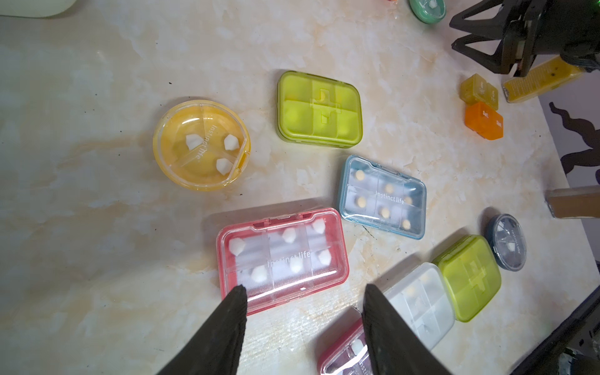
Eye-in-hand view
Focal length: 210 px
| lens-to-point at (266, 26) distance | 239 mm |
| the point at (176, 149) depth (from camera) | 174 mm |
| the point at (469, 113) or the point at (103, 31) nearer camera | The point at (103, 31) |
| the point at (263, 31)-the point at (193, 88) closer to camera | The point at (193, 88) |
| lens-to-point at (264, 63) distance | 230 mm |
